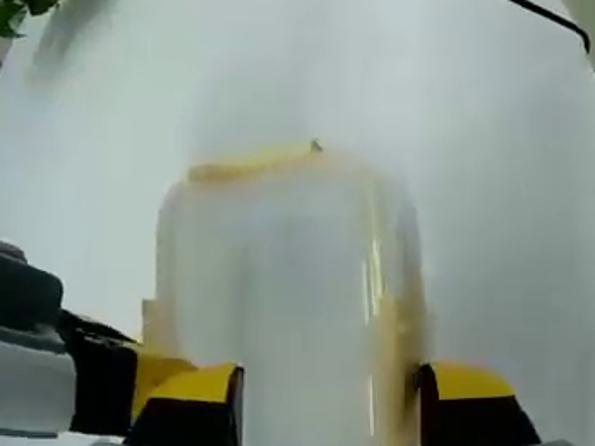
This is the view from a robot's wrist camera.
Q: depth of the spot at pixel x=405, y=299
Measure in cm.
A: About 18.4 centimeters.
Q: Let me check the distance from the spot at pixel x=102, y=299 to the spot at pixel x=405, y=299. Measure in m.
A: Looks like 0.262 meters.
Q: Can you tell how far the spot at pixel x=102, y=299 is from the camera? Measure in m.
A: About 0.293 meters from the camera.
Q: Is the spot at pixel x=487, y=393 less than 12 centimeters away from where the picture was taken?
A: Yep.
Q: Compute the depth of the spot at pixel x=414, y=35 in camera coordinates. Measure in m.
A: Approximately 0.209 meters.
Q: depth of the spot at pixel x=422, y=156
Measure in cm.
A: It's 19.3 centimeters away.
